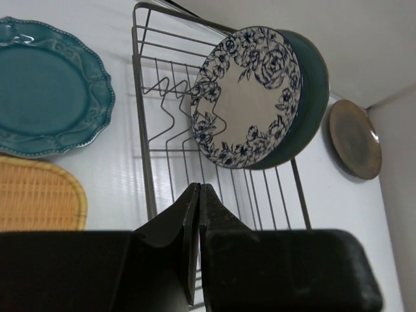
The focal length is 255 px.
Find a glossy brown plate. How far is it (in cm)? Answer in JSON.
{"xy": [354, 138], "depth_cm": 74.5}
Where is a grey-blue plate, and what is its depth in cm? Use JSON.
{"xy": [313, 97], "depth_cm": 33.9}
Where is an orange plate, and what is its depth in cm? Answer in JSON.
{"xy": [36, 195], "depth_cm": 30.9}
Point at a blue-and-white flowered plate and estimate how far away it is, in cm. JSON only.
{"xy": [247, 97], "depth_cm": 38.9}
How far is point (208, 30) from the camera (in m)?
0.569
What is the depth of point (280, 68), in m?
0.350
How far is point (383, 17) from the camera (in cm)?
55.9
